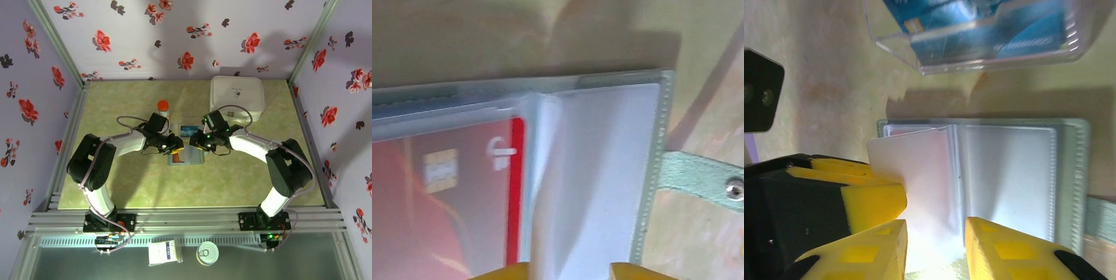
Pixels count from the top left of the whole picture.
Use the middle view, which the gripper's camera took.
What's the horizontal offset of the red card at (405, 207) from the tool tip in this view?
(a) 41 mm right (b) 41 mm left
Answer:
(b) 41 mm left
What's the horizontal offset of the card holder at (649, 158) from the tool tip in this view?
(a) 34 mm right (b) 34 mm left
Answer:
(a) 34 mm right
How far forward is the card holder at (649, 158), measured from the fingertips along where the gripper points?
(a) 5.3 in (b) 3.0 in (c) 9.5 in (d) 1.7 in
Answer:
(b) 3.0 in
